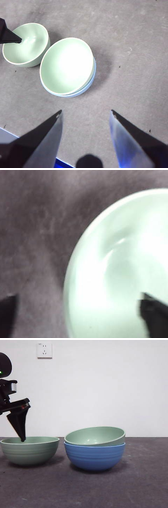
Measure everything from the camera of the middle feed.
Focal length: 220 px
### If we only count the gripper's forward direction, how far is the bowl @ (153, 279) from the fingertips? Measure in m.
Roughly 0.057 m ahead of the tips.

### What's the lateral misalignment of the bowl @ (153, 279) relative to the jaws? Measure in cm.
Roughly 6.5 cm to the right for the bowl @ (153, 279).

